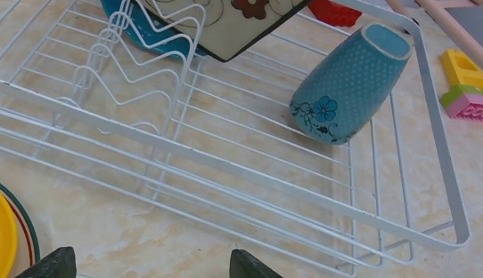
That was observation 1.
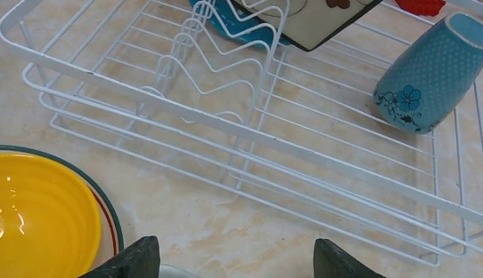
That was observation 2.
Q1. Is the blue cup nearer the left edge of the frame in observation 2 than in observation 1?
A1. no

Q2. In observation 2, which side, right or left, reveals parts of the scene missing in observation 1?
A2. left

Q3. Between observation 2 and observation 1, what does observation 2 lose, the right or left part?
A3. right

